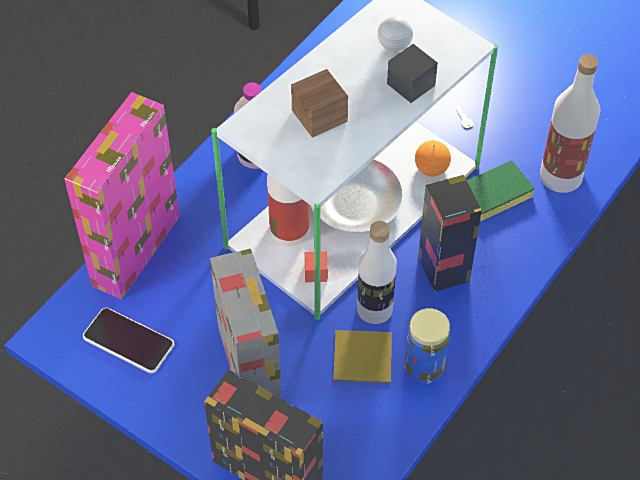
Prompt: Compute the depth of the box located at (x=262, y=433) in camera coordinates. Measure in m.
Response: 1.91 m

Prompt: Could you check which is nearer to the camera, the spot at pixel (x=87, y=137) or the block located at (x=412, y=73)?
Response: the block located at (x=412, y=73)

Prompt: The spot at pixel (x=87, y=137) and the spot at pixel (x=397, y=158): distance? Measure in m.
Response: 1.18 m

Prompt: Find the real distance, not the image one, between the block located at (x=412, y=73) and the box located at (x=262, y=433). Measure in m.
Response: 0.59 m

